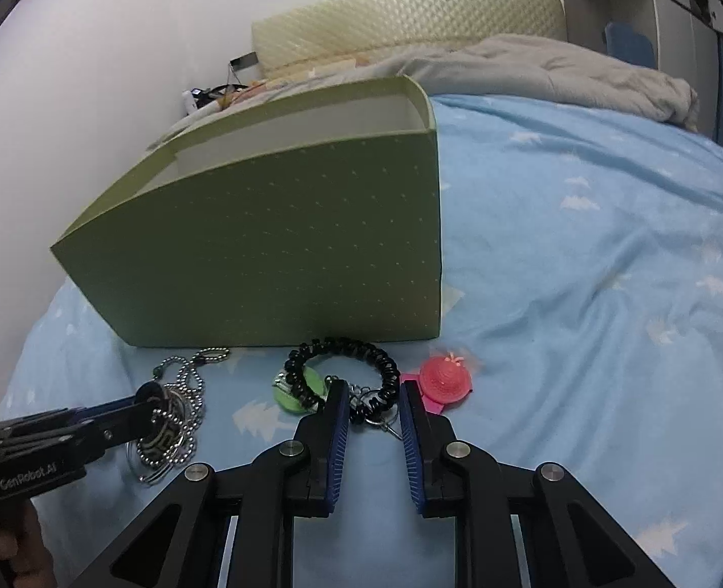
- Tell me the distance from the camera to the spot at pixel (579, 373). [cm] Use a full sentence.
- The depth of the spot at pixel (579, 373) is 12.1 cm.
- Checking: how far is the spot at pixel (565, 124) from my camera right now? [cm] Use a full sentence.
- From the viewpoint of this photo, the spot at pixel (565, 124) is 36.2 cm away.
- How far back from the lens is the spot at pixel (325, 542)? [cm] Use a full sentence.
- The camera sees the spot at pixel (325, 542) at a depth of 9.4 cm.
- Please tell me the depth of the spot at pixel (298, 334) as seen from the camera. [cm] Use a full sentence.
- From the lens, the spot at pixel (298, 334) is about 16.5 cm away.
- What is the distance between the camera and the spot at pixel (464, 438)? [cm] Use a full sentence.
- From where the picture was taken, the spot at pixel (464, 438) is about 11.7 cm away.
